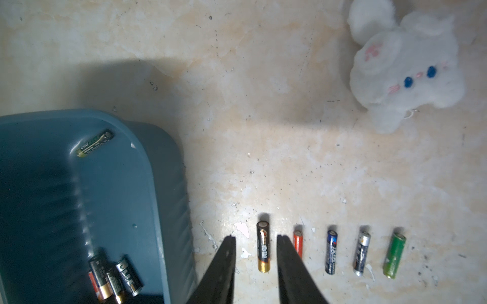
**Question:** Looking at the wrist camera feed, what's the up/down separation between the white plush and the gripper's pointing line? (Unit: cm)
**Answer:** up 9.3

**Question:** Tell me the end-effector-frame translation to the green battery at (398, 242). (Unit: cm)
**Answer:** right 14.4; down 6.5; forward 5.2

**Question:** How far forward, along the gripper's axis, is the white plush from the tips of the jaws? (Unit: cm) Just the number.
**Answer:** 7.6

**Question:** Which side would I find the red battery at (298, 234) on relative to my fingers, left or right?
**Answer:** right

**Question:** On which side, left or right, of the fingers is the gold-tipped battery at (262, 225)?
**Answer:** right

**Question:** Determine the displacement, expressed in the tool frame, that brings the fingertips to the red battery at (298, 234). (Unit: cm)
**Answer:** right 4.8; down 6.7; forward 6.2

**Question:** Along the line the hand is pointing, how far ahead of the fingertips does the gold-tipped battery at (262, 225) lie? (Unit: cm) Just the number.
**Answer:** 6.7

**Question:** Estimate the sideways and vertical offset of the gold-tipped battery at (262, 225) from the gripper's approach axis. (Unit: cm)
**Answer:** right 1.1; down 6.0

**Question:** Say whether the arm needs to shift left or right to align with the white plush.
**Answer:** right

